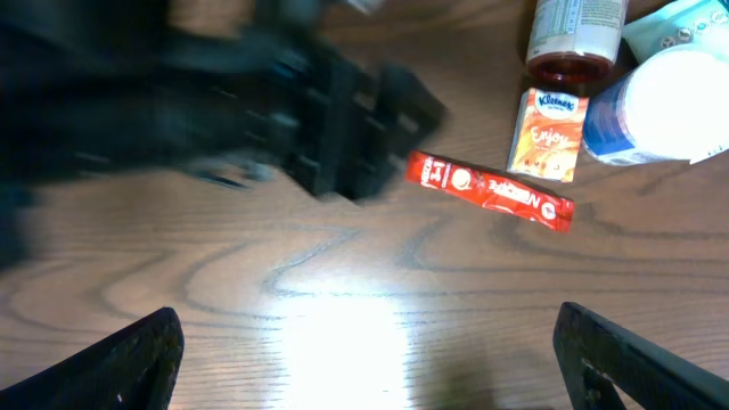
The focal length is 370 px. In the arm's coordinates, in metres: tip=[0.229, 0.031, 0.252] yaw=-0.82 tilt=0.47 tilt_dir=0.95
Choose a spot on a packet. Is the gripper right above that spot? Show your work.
Packet: pixel (548, 134)
Spot straight below the gripper: (390, 249)
Gap right in the picture ~ 0.135 m
Gap up in the picture ~ 0.100 m
Picture right, in the arm's axes = (cos(yaw), sin(yaw)) = (cos(-0.82), sin(-0.82)) = (0.682, -0.731)
Picture up, in the arm's axes = (-sin(yaw), cos(yaw)) = (0.731, 0.682)
Move = gap right * picture right + gap up * picture up = 0.135 * (0.682, -0.731) + 0.100 * (0.731, 0.682) = (0.165, -0.030) m
Target = tip + move = (0.229, 0.031) + (0.165, -0.030) = (0.394, 0.001) m
Length of the move = sqrt(0.165**2 + (-0.030)**2) = 0.168 m
Lined up (within 0.02 m)? 0.168 >= 0.02, so no
